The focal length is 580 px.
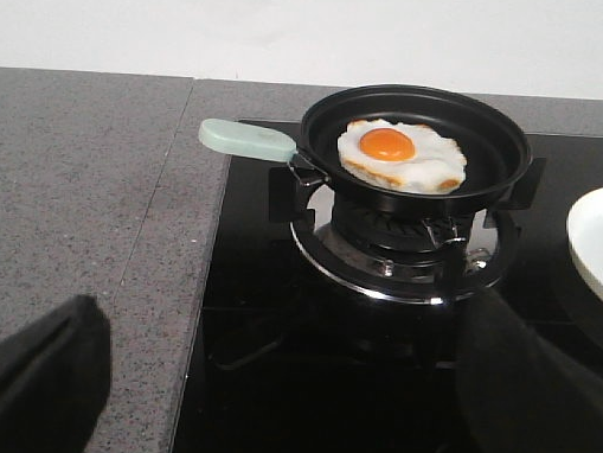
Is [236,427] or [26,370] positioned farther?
[236,427]

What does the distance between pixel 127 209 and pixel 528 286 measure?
0.319m

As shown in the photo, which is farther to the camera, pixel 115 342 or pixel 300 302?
pixel 300 302

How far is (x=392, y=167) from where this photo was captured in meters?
0.409

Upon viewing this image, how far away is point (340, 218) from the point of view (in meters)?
0.443

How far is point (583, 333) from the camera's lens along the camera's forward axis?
15.46 inches

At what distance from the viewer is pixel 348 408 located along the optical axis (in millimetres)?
339

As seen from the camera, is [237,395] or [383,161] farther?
[383,161]

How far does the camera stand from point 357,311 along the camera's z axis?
1.307 ft

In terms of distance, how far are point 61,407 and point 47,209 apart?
423 millimetres

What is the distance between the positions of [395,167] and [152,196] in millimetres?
213

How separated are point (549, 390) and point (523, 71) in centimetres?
67.0

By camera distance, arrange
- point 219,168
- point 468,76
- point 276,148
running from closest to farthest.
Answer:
1. point 276,148
2. point 219,168
3. point 468,76

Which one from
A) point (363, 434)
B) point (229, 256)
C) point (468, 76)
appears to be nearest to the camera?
point (363, 434)

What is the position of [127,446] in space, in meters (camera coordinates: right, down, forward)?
(-0.094, 0.118, 0.318)

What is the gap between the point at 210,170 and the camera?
0.532 m

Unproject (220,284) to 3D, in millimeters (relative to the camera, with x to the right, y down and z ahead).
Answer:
(-57, 41, 413)

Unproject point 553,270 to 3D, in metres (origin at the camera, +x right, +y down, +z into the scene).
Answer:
(0.190, 0.033, 0.441)

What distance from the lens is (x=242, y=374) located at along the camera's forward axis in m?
0.354

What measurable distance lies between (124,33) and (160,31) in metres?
0.040

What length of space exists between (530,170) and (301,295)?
0.203 meters

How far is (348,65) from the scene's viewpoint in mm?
673

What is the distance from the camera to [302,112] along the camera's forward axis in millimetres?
630
